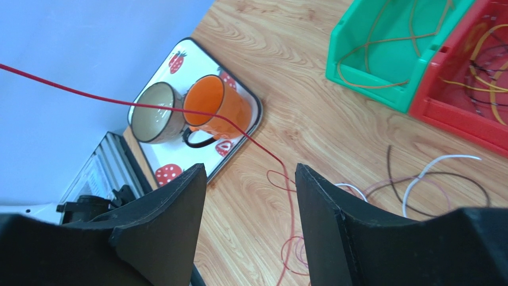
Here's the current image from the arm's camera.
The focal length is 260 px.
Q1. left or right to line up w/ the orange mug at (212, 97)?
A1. left

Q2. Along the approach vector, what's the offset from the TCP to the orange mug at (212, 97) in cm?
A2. 26.9

